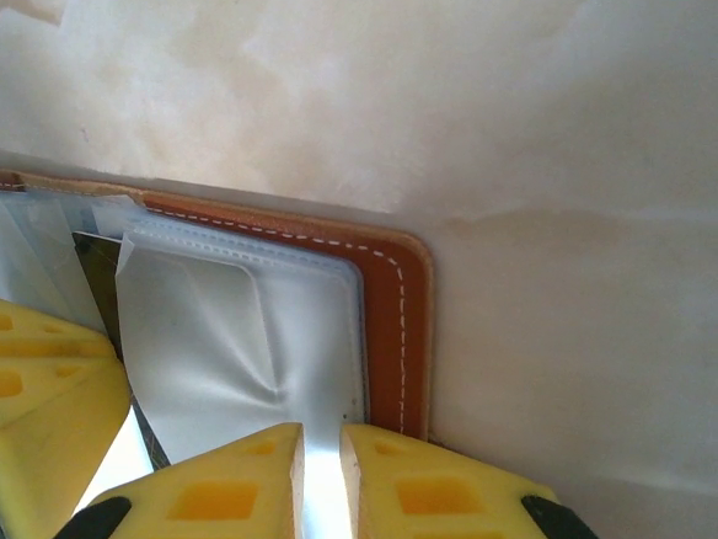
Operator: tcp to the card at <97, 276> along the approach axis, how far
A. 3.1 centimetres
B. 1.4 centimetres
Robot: A.
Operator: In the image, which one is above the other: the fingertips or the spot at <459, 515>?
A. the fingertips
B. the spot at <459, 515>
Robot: A.
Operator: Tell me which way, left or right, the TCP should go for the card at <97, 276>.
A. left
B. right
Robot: A.
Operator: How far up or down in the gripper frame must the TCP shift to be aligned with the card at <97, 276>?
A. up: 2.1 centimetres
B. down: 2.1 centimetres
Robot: A.
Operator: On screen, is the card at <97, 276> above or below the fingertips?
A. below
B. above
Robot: B.
